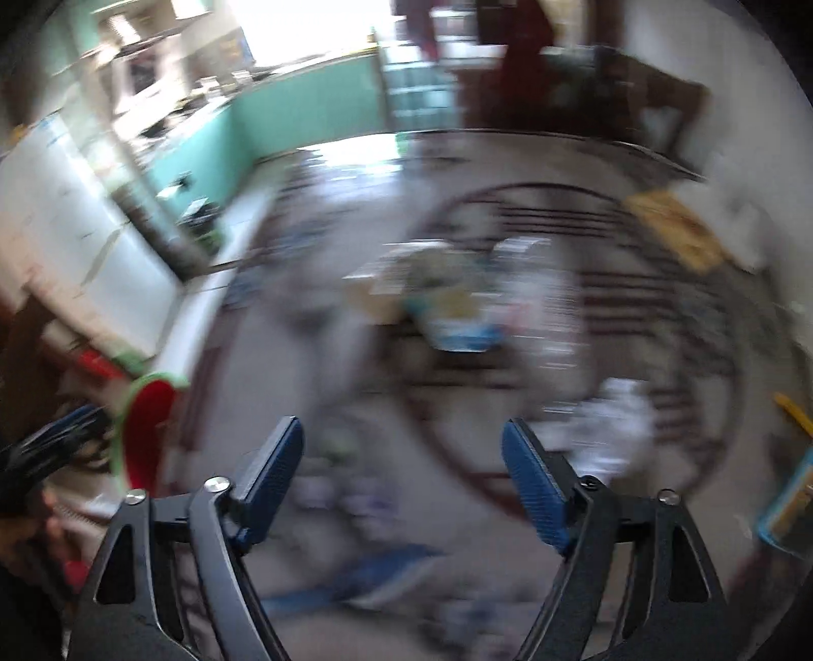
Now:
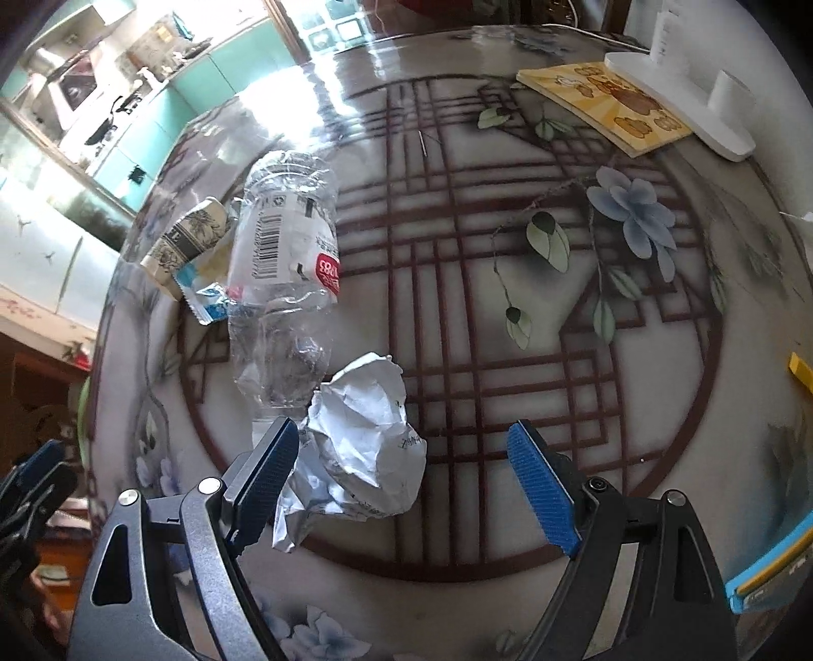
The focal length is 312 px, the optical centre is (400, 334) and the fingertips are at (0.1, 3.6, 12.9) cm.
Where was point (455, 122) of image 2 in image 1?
[577, 234]
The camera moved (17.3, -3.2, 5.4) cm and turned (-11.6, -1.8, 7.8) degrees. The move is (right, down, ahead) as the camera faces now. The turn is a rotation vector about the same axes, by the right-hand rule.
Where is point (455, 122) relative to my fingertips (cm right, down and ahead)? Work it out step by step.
In image 1: (577, 234)
Lens distortion: too large to triangulate
Depth by eye: about 21.8 cm
Right of the camera: about 4.7 cm
Down from the camera: about -18.0 cm
From the fingertips = (right, down, depth) - fingertips = (4.7, -18.0, 21.8) - (0.1, 3.6, 12.9) = (4.6, -21.6, 8.9) cm
If I closed now, would that point be between the fingertips? no
